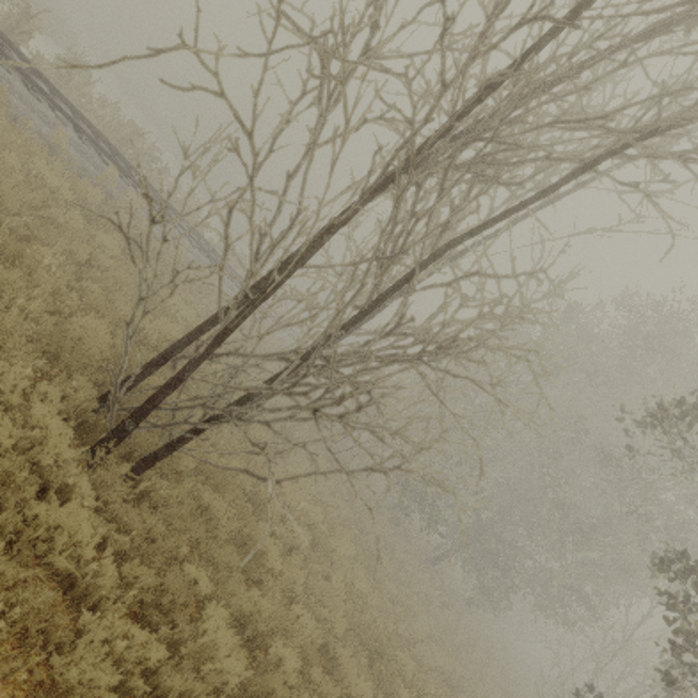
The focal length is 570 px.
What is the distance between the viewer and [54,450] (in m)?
5.07

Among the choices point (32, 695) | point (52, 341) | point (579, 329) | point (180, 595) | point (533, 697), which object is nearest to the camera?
point (32, 695)

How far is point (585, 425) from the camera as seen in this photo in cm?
2142

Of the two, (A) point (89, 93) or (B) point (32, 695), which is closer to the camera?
(B) point (32, 695)

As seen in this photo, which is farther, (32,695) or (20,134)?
(20,134)

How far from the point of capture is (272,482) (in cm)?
572

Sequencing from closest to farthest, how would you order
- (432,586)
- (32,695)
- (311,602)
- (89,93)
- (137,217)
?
(32,695), (311,602), (137,217), (89,93), (432,586)

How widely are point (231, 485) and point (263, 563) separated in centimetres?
133

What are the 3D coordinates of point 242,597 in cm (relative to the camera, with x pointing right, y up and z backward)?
(-132, -303, -684)

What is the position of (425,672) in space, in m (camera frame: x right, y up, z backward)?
(1.65, -7.15, -12.62)

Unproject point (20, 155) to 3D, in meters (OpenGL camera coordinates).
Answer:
(-5.69, 3.34, -9.53)

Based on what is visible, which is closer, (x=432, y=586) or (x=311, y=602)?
(x=311, y=602)

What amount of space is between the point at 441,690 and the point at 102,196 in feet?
45.0

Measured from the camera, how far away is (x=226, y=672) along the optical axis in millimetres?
5406

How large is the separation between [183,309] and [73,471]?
9161 mm

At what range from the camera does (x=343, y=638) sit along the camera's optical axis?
9672 millimetres

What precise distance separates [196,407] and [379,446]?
14835mm

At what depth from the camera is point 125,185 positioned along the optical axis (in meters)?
16.5

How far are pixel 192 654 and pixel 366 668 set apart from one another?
5.41 meters

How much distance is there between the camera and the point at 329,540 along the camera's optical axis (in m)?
12.4

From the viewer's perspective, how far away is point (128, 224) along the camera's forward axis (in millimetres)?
5707
